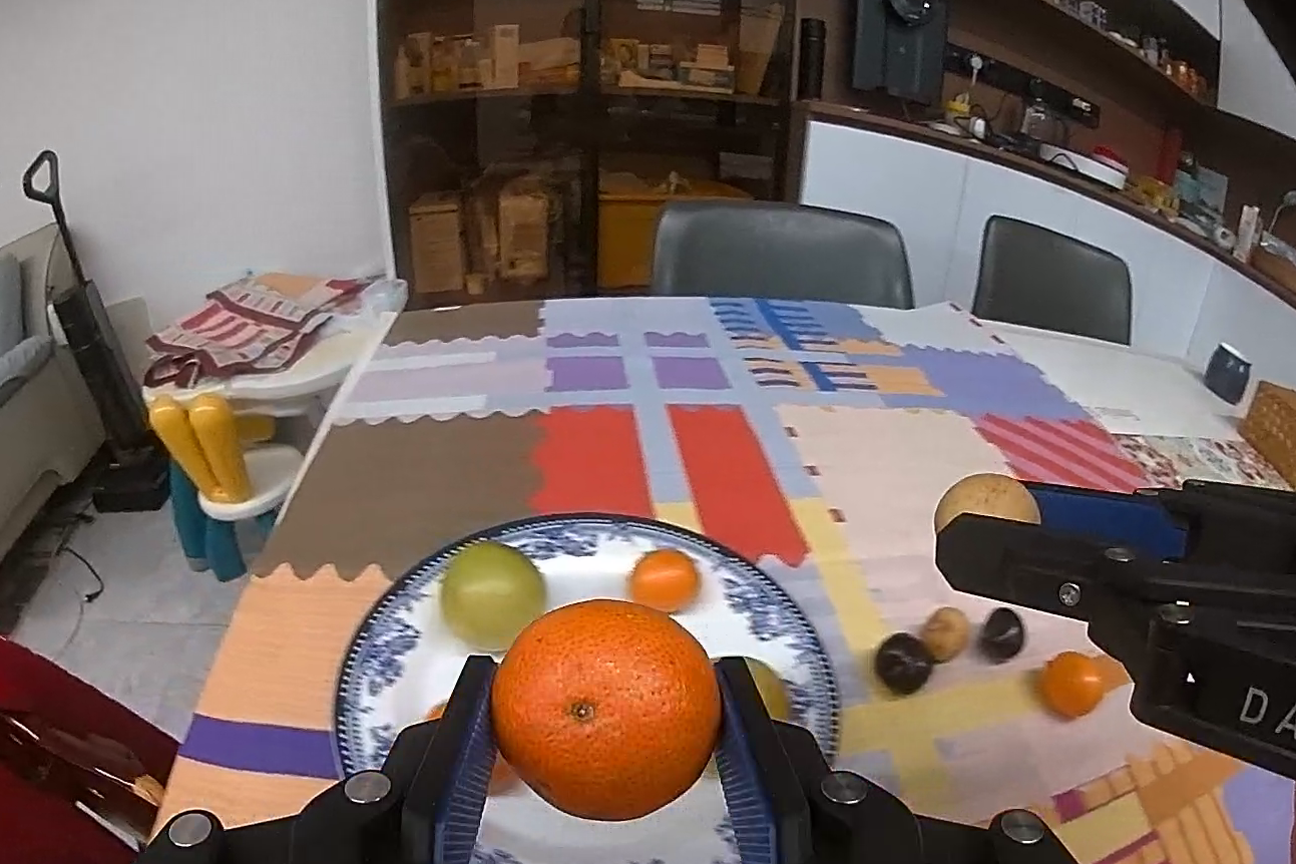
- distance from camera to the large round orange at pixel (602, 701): 95 mm
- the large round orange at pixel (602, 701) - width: 40 mm
